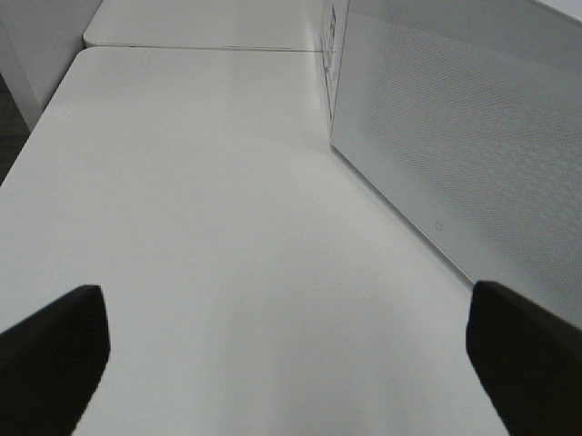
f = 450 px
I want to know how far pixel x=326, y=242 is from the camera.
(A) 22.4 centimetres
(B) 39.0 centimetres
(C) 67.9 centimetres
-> B
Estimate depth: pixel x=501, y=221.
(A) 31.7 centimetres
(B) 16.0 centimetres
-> A
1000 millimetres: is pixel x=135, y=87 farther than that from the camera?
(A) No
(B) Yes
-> A
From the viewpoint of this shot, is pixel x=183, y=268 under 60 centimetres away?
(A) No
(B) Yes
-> B
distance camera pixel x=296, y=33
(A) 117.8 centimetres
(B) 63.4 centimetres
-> B
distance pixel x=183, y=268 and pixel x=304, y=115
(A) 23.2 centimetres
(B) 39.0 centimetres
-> A
